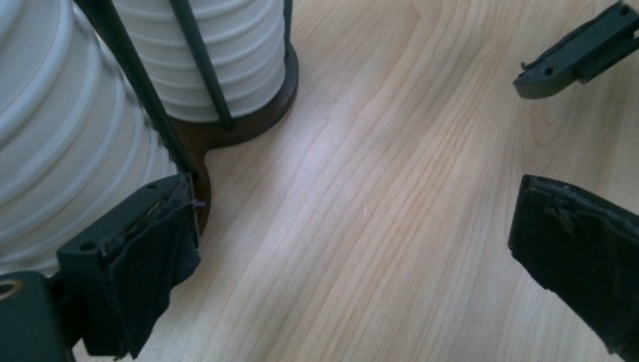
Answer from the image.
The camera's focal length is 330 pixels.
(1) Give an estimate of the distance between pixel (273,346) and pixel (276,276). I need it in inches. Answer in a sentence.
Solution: The distance is about 1.3 in.
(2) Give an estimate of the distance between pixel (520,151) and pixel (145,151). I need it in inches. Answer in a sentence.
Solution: The distance is about 8.5 in.
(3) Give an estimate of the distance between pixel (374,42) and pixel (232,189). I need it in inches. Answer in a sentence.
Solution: The distance is about 6.0 in.
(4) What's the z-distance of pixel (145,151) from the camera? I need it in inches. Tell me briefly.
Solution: Roughly 4.8 in from the viewpoint.
